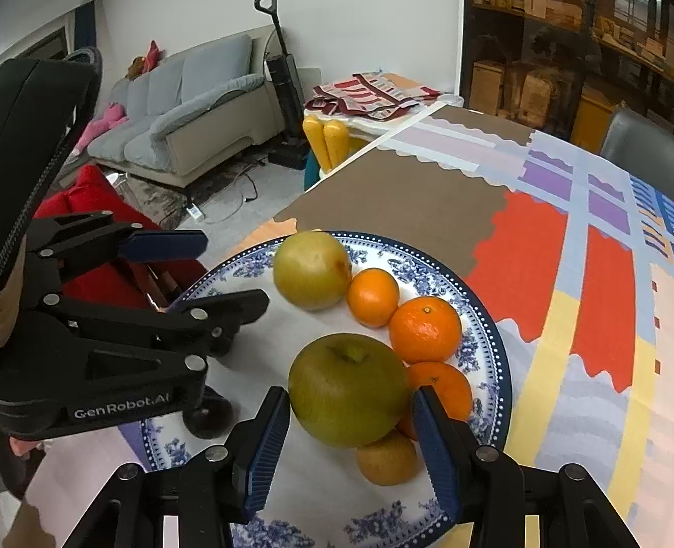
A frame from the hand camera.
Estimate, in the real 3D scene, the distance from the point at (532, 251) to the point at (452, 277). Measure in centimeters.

Looks like 9.4 centimeters.

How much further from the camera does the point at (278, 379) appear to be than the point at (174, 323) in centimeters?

Approximately 6.6 centimeters.

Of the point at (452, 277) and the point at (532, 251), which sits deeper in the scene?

My answer is the point at (532, 251).

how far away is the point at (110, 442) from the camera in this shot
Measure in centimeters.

It's about 14.7 centimeters away.

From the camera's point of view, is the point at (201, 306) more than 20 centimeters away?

No.

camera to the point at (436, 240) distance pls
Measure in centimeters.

I'd estimate 24.1 centimeters.

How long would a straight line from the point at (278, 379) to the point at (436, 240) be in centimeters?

About 15.9 centimeters.

